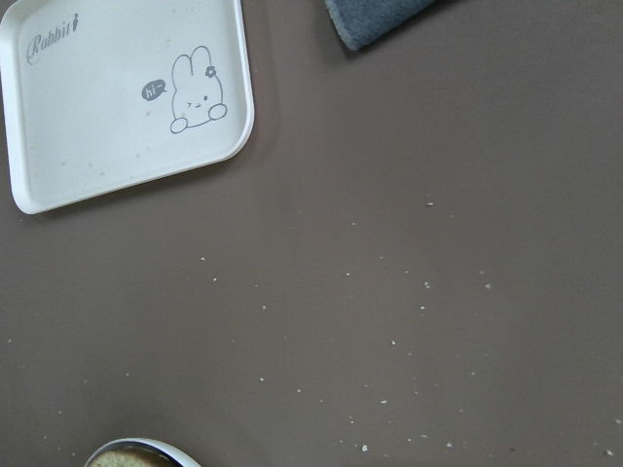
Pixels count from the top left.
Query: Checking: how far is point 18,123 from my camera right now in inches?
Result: 19.0
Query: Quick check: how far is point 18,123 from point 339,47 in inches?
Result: 14.8
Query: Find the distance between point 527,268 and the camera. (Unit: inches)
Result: 10.2
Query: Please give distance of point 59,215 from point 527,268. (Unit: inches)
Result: 17.0
